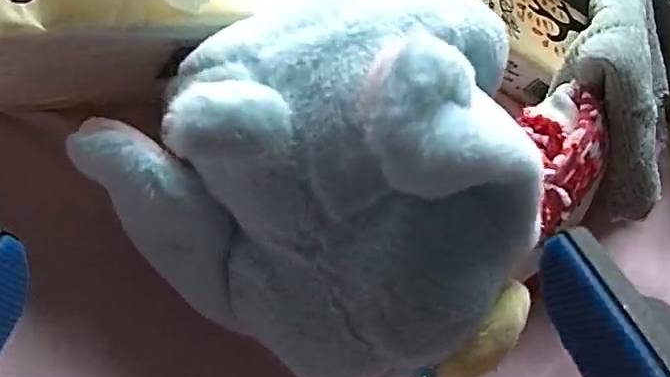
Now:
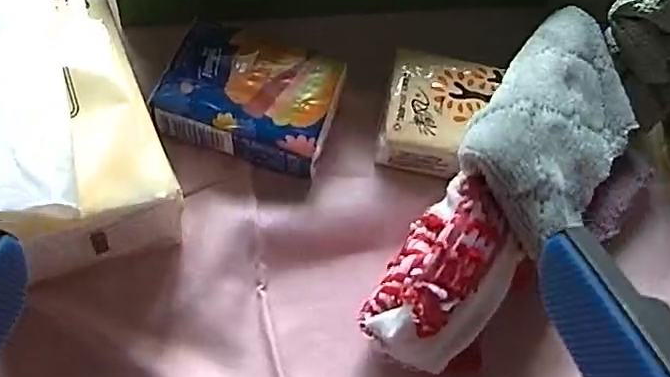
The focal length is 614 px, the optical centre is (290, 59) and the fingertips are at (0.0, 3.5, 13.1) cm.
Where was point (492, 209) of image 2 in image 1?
[605, 124]
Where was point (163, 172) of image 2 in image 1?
out of view
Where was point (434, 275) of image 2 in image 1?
[563, 179]
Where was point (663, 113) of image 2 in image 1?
out of view
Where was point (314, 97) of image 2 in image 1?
out of view
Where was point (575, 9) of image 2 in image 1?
out of view
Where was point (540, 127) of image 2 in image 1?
[646, 55]
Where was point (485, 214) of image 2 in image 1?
[602, 127]
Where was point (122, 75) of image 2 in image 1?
out of view
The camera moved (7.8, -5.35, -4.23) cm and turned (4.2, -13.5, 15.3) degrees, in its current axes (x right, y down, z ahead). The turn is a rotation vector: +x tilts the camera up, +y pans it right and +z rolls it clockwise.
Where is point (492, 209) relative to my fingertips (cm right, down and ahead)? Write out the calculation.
Match in image 1: (605, 124)
Lens distortion: significant, but it mostly cancels in the depth
Without the rotation = (605, 124) rotated by (-4.2, 13.5, -15.3) degrees = (833, 62)
Disparity in x = 833 - 492 = 341 px
Pixels from centre = 833 - 290 = 543 px
Depth = (focal length × move right - pixels from centre × move ahead) / disparity = (614 × 7.8 - 543 × (-4.23)) / 341 = (4789.2 - (-2296.89)) / 341 = 7086.09 / 341 = 20.8 cm
Right of the camera ≈ 7.3 cm
Down from the camera ≈ 5.4 cm
From the fingertips = (right, down, depth) - fingertips = (7.3, 5.4, 20.8) - (0.0, 3.5, 13.1) = (7.3, 1.9, 7.7) cm
Between the fingers? no
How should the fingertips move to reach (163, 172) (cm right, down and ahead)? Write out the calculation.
Match in image 1: out of view, so can't triangulate
Depth ≈ 20.5 cm
Right of the camera = (x - centre x) × depth / focal length = (163 - 290) × 20.5 / 614 = -4.2 cm
Down from the camera = (y - centre y) × depth / focal length = (172 - 59) × 20.5 / 614 = 3.8 cm
From the fingertips = (right, down, depth) - fingertips = (-4.2, 3.8, 20.5) - (0.0, 3.5, 13.1) = (-4.2, 0.3, 7.4) cm
Between the fingers? no
